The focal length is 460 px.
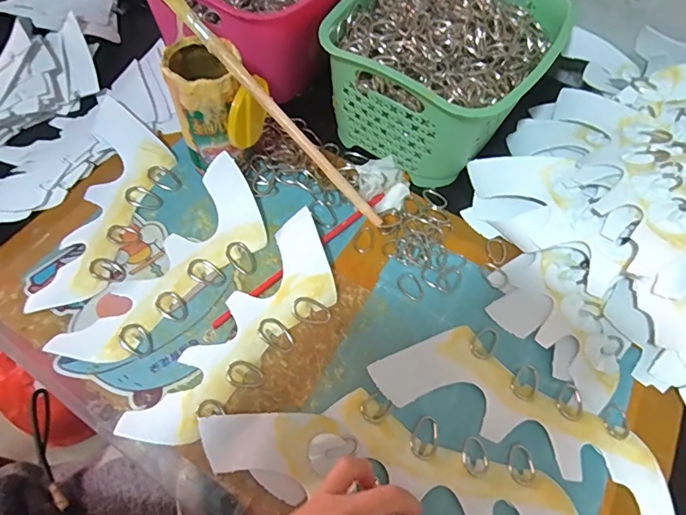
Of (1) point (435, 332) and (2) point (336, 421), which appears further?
(1) point (435, 332)

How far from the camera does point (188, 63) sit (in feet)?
1.38

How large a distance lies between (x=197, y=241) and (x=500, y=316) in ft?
0.94

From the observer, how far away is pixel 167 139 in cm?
51.4

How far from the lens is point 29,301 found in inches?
15.31

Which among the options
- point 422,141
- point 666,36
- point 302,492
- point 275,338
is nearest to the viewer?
point 302,492

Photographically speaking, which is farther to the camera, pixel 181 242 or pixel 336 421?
pixel 181 242

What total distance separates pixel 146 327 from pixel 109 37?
15.69 inches

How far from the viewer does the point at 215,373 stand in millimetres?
365

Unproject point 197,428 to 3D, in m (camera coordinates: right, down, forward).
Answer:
(-0.108, 0.127, 0.344)

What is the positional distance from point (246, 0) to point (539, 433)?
494 millimetres

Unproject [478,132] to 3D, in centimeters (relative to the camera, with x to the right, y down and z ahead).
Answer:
(12.6, -11.6, 42.9)

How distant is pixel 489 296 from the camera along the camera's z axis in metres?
0.42

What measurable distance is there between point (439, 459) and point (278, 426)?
124mm

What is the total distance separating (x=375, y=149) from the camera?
1.575 feet

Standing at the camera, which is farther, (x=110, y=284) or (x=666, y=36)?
(x=666, y=36)

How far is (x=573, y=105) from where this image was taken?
49.4 cm

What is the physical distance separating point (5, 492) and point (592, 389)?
1.627 ft

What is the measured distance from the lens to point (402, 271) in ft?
1.43

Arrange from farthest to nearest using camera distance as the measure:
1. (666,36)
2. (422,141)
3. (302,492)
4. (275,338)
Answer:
(666,36)
(422,141)
(275,338)
(302,492)

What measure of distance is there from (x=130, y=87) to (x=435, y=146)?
34.9 cm

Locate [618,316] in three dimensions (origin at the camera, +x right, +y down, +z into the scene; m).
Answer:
(0.243, 0.052, 0.408)

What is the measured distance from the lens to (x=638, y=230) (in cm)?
37.5
